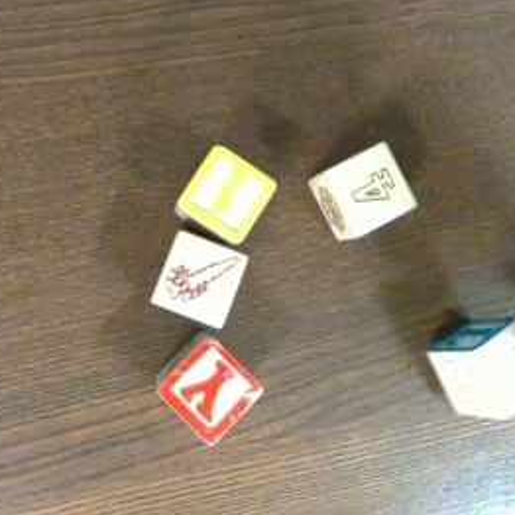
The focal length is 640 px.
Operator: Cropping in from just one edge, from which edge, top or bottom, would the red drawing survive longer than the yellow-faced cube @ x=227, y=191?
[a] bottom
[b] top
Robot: b
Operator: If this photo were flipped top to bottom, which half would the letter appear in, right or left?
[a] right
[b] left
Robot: a
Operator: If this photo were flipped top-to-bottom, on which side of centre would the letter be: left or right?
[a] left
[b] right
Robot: b
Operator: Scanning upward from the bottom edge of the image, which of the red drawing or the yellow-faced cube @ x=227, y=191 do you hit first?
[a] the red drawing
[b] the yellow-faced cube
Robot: a
